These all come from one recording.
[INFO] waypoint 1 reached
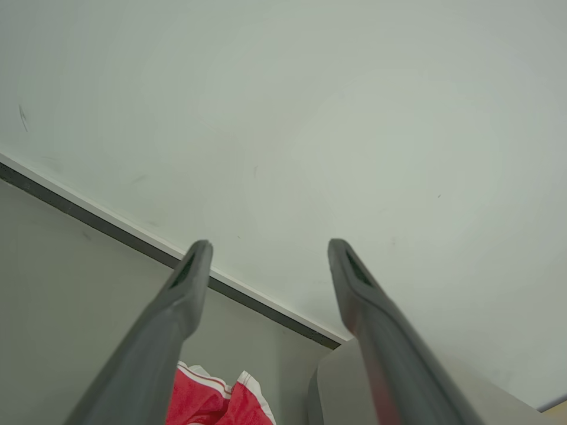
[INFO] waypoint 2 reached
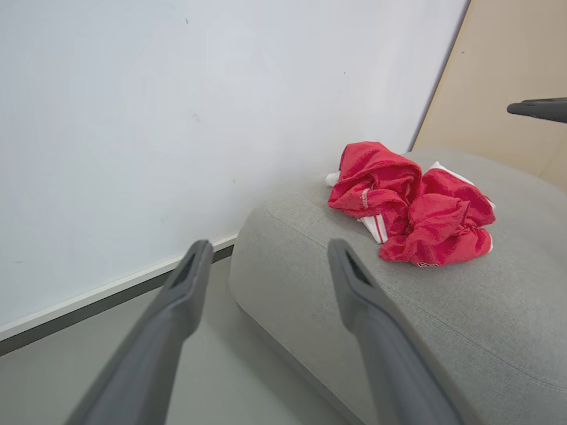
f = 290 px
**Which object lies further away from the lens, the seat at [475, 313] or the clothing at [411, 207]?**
The clothing is more distant.

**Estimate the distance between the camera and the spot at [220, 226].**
Roughly 82 centimetres from the viewpoint.

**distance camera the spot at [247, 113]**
It's about 71 centimetres away.

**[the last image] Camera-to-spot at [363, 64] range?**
It's 97 centimetres away.

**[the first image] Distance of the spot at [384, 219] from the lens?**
The depth is 77 centimetres.

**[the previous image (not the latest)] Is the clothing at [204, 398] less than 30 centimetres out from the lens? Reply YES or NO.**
NO

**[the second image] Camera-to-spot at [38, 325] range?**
Approximately 53 centimetres.

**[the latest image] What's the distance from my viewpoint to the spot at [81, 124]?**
That's 45 centimetres.

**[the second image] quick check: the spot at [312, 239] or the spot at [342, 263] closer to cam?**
It's the spot at [342, 263].

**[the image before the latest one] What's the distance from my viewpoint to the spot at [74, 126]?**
Depth: 59 centimetres.

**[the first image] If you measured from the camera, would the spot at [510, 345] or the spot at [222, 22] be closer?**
The spot at [222, 22].

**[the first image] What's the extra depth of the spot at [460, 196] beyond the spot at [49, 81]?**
It's 21 centimetres deeper.

